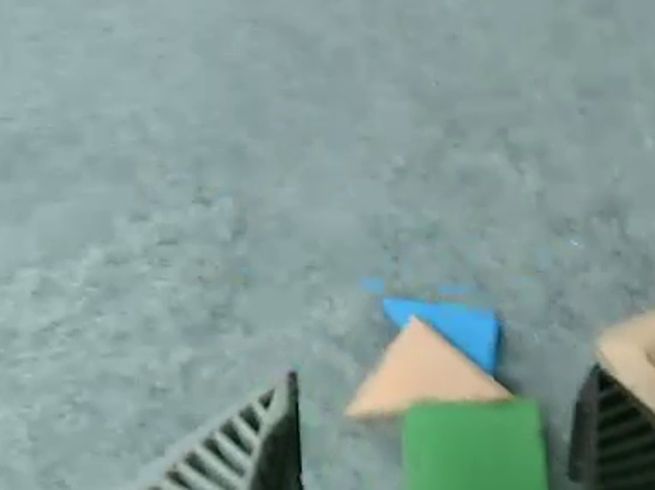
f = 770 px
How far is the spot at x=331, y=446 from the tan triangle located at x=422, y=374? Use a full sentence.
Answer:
The spot at x=331, y=446 and the tan triangle located at x=422, y=374 are 3.1 cm apart.
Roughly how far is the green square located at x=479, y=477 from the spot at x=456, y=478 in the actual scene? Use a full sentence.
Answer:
The green square located at x=479, y=477 and the spot at x=456, y=478 sit about 0.5 cm from each other.
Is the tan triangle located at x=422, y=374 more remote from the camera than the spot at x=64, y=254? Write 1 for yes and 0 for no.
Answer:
0
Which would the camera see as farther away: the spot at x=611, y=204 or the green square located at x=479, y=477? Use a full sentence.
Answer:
Ranking the spot at x=611, y=204 and the green square located at x=479, y=477 by depth, the farther comes out as the spot at x=611, y=204.
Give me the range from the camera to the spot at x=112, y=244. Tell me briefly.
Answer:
The depth at the spot at x=112, y=244 is 24.8 cm.
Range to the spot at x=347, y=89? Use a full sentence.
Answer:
The distance from the camera to the spot at x=347, y=89 is 25.9 cm.
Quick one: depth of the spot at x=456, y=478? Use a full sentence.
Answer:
The range from the camera to the spot at x=456, y=478 is 17.2 cm.
